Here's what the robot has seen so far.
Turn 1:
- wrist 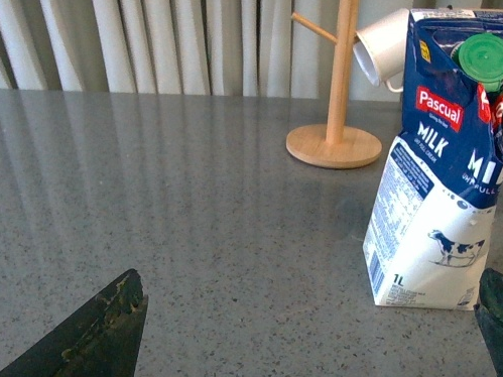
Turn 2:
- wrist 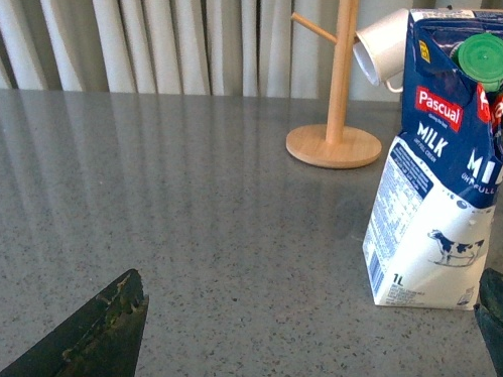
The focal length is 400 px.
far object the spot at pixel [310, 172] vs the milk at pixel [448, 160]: The spot at pixel [310, 172]
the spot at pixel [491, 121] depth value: 20.0 cm
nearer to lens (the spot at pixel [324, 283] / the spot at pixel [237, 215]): The spot at pixel [324, 283]
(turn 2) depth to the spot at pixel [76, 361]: 7.0 cm
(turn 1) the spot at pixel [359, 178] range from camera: 47.3 cm
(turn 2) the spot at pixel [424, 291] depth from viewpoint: 27.1 cm
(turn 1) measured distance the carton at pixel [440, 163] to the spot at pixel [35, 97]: 70.1 cm
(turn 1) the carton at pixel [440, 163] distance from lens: 24.1 cm
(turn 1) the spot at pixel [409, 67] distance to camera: 25.6 cm
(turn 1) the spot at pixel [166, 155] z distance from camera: 52.1 cm
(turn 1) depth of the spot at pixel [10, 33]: 71.9 cm
